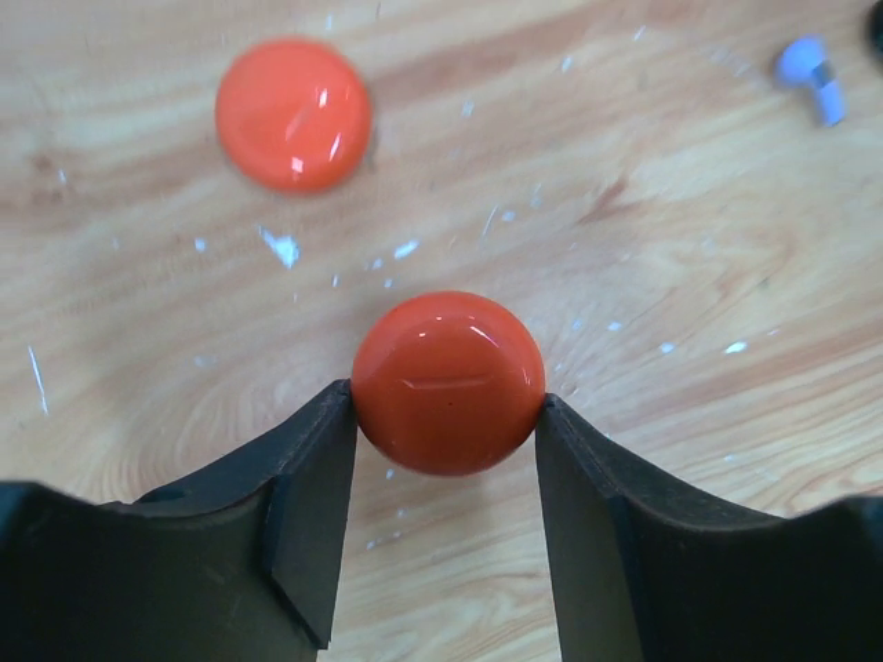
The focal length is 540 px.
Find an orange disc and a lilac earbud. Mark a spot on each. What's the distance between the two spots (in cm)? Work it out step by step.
Orange disc: at (449, 379), depth ≈ 12.7 cm
Lilac earbud: at (805, 68), depth ≈ 18.6 cm
Gap across the image ≈ 16.2 cm
Depth gap = 18.6 - 12.7 = 5.9 cm
Total distance = √(gap across the image² + depth gap²) = √(16.2² + 5.9²) = 17.2 cm
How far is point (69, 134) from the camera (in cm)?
18.2
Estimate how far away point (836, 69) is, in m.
0.199
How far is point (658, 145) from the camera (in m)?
0.194
